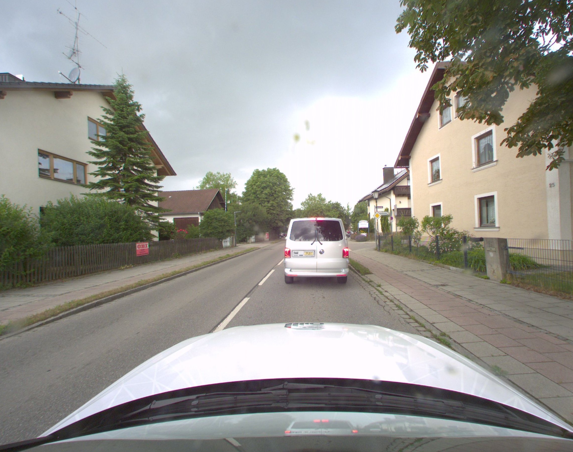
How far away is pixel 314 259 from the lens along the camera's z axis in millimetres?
6506

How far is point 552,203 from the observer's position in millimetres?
7533

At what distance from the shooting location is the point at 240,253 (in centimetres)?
1735

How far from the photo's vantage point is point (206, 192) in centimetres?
4111

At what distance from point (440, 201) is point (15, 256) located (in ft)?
57.9

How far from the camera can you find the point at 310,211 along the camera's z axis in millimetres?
78198

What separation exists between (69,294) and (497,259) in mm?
10877

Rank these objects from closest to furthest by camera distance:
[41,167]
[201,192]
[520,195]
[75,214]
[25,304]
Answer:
[25,304] < [520,195] < [75,214] < [41,167] < [201,192]

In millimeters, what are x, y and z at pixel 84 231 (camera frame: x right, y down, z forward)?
(-8246, 258, 10460)

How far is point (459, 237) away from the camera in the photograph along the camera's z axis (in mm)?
9908

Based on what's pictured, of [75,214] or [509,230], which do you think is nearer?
[509,230]

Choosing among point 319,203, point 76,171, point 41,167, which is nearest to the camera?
point 41,167

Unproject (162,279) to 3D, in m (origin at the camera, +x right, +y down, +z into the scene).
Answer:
(-3.94, 1.71, 7.95)

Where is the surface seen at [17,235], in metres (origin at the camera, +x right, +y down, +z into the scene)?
(-6.91, 0.25, 6.67)

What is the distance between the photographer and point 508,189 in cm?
918

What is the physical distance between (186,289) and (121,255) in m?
5.58

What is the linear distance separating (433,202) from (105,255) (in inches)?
662

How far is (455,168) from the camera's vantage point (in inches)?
484

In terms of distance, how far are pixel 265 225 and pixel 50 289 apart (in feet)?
120

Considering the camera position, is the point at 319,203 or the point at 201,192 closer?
the point at 201,192

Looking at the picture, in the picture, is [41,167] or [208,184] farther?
[208,184]

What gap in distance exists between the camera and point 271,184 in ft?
154

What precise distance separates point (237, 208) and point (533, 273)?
34.1 meters
